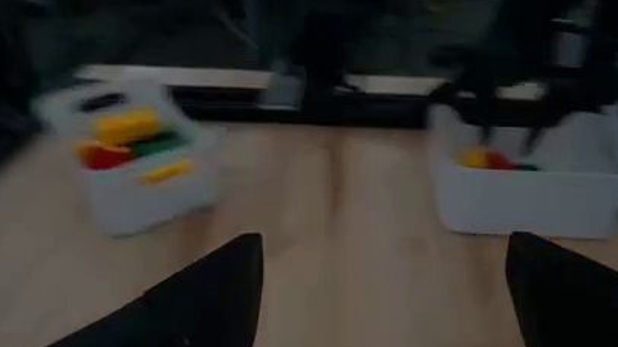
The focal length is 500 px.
> Determine whether the spot at (x=430, y=289) is positioned at a distance of less than 20 cm from the camera.
No
> Determine whether the spot at (x=360, y=14) is positioned at a distance of less than 30 cm from the camera.
No
> Determine whether the spot at (x=89, y=156) is positioned at a distance of less than 110 cm from the camera.
Yes
> Determine whether the spot at (x=77, y=254) is positioned at a distance of less than 74 cm from the camera.
Yes
> Determine whether the spot at (x=409, y=170) is positioned at a distance of less than 20 cm from the camera.
No
